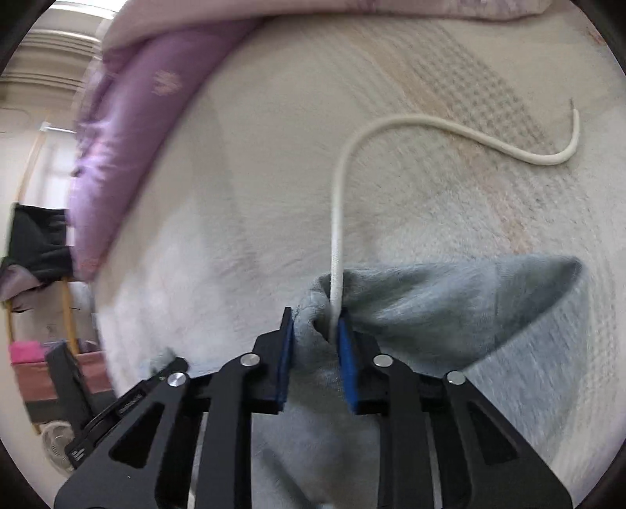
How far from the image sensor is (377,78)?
13.1 cm

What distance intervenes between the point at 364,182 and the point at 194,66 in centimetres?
24.1

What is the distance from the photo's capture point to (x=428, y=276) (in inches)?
4.40

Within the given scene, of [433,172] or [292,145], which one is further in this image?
[292,145]

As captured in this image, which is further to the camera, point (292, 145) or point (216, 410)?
point (292, 145)

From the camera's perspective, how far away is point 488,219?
106 millimetres

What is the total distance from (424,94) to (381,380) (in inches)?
6.55

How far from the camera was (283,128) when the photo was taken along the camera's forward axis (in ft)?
0.53

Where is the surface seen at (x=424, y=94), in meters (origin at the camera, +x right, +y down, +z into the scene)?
(0.075, -0.107, 0.121)

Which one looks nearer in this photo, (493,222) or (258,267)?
(493,222)

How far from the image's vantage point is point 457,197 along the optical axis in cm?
11.4

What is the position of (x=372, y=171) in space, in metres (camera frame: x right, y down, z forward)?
(0.036, -0.050, 0.136)

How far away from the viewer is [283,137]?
0.16 m

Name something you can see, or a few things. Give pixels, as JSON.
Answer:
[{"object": "small fan", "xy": [59, 443]}, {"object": "grey sweatshirt", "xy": [450, 298]}]

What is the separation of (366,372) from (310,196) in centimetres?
11.0

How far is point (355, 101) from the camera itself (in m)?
0.14

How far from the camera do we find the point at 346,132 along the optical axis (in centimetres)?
14.0

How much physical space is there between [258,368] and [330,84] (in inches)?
7.16
